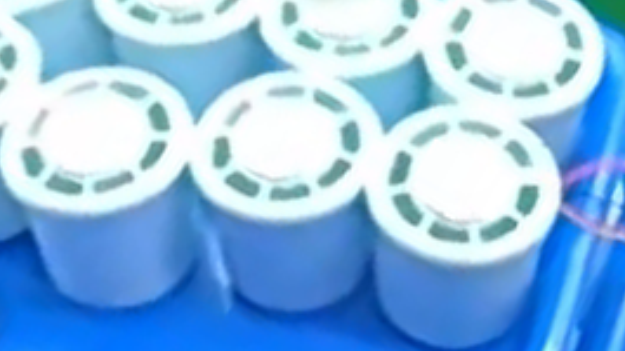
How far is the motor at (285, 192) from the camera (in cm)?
57.3
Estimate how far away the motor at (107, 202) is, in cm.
57.5
